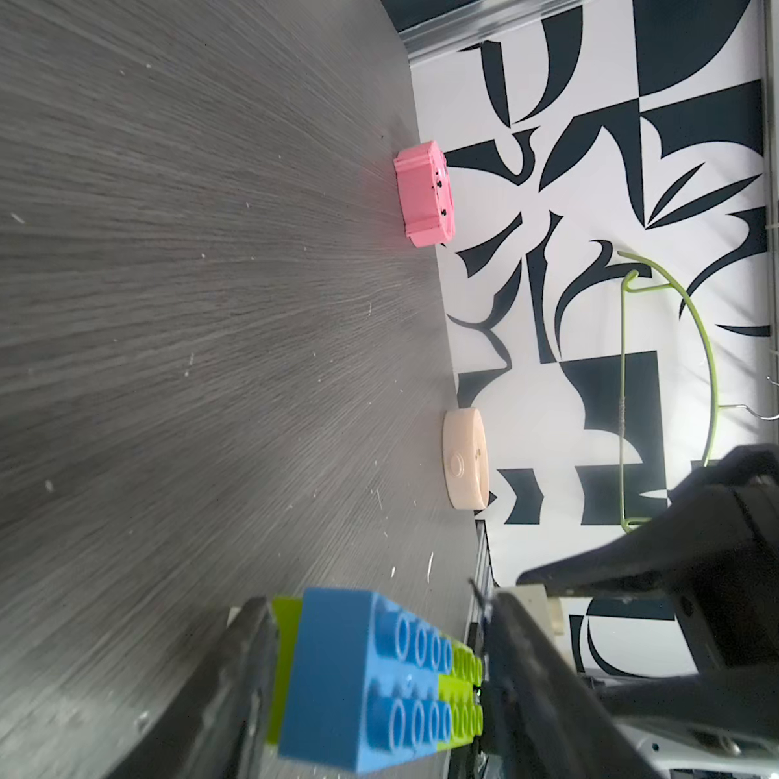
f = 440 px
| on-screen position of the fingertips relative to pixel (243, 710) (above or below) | above |
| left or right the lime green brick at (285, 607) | left |
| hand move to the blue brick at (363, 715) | left by 0.1 inches / down by 0.3 inches / back by 0.6 inches |
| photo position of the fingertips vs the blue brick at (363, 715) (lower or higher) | higher |
